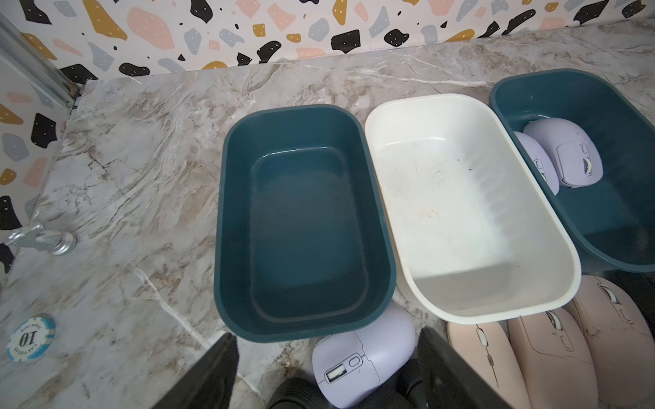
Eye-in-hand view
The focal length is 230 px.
Input: How far is it, along the gripper's heading, from the fingertips to the white bin seen at [490, 261]? I need it in centimetres.
Output: 15.4 centimeters
Input: side-to-side offset of the white bin seen at [490, 261] from fingertips
I need it in centimetres.
Output: 19.6 centimeters to the right
